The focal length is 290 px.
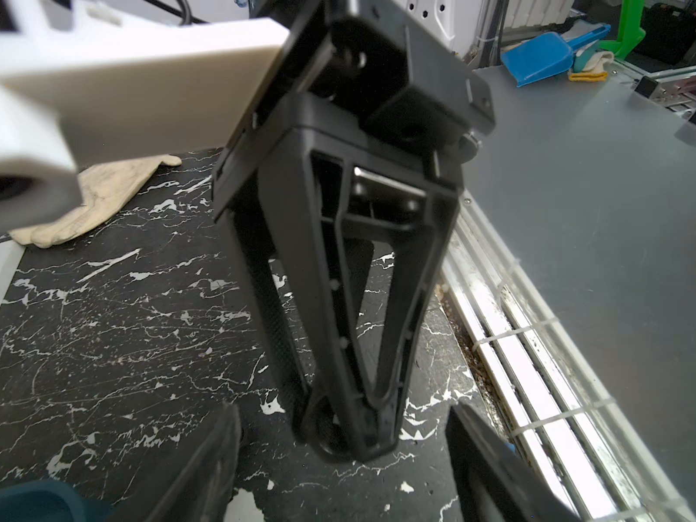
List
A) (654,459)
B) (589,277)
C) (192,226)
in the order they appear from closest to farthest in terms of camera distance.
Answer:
(654,459) → (589,277) → (192,226)

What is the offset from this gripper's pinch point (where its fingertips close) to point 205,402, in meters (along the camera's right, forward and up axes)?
(-0.135, 0.183, -0.078)

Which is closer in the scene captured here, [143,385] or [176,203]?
[143,385]

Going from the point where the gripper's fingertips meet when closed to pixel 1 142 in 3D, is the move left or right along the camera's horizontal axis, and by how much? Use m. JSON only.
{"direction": "left", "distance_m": 0.061}

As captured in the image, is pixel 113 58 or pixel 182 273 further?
pixel 182 273

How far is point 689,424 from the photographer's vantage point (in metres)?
0.249

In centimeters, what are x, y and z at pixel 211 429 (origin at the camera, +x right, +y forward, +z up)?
(-3.8, 8.2, -4.4)

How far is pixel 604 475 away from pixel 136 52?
0.364 m

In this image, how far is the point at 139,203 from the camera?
0.453m

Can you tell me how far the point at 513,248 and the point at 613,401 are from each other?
0.166 metres

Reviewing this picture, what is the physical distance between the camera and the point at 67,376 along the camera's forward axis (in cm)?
30.2

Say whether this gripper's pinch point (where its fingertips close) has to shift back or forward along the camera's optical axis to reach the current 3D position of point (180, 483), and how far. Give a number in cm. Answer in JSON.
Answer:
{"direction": "back", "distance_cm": 3.3}

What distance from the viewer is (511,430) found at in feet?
0.867

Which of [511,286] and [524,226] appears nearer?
[511,286]

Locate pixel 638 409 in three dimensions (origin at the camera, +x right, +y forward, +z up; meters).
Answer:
(0.248, 0.257, -0.119)

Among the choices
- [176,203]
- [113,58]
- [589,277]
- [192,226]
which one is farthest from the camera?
[176,203]

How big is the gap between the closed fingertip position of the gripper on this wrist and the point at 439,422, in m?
0.202

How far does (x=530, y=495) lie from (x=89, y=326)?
0.431m

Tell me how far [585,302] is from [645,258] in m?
0.104

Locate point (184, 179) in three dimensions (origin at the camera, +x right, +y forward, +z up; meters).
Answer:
(-0.272, 0.480, 0.128)

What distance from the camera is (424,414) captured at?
0.265m

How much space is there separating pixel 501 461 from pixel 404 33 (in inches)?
4.06

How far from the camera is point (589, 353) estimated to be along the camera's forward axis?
0.934 ft

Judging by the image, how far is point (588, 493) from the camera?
23.0 centimetres

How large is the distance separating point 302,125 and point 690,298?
443mm

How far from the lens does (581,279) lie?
0.330 meters

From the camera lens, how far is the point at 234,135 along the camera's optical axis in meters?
0.097
